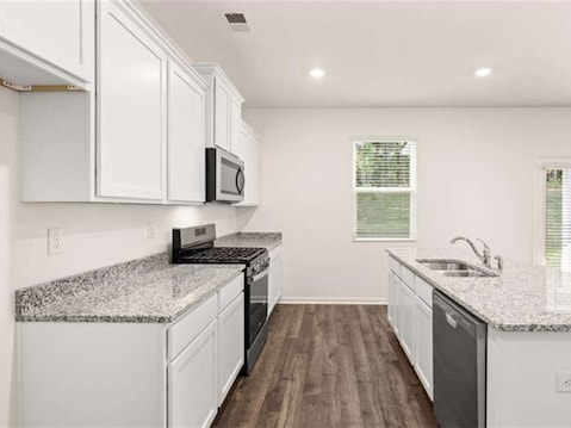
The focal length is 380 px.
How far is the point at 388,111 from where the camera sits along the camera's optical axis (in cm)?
495

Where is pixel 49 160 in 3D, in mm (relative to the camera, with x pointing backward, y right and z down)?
(-1610, -938, -215)

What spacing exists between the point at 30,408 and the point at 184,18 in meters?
2.46

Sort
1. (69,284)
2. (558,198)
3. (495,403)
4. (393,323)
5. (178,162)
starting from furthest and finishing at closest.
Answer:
(558,198)
(393,323)
(178,162)
(69,284)
(495,403)

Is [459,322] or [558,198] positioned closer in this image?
[459,322]

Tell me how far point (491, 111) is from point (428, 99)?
1.02 metres

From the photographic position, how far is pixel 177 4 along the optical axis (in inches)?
101

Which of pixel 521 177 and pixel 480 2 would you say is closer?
pixel 480 2

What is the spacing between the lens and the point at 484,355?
4.72 ft

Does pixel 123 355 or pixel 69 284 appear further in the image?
pixel 69 284

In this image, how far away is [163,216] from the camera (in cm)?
297

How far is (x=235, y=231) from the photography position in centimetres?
503

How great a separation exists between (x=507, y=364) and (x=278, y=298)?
3549mm

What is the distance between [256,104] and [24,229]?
367 centimetres

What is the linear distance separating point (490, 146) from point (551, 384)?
4.17m

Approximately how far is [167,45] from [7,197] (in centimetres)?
114

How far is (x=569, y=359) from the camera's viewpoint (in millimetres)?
1338

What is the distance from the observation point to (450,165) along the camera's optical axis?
488 cm

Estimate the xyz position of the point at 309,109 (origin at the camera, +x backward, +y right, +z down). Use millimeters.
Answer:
(-5046, 333, -1410)

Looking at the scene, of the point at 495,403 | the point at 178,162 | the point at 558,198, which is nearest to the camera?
the point at 495,403

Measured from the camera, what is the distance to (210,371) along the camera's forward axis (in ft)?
6.82

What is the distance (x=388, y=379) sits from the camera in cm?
272

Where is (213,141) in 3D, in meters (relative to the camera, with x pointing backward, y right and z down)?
(-2.90, -0.53, -0.55)
